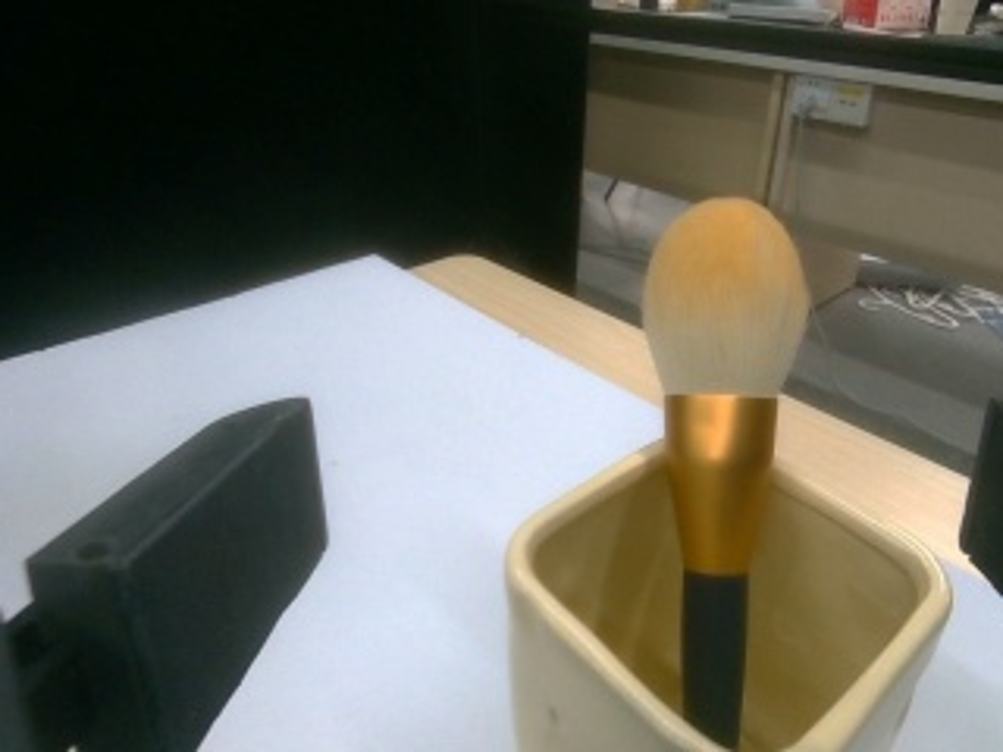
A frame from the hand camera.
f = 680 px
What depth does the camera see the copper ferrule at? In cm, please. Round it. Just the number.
17
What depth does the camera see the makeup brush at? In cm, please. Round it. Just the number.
17
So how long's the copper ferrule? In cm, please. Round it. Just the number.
4
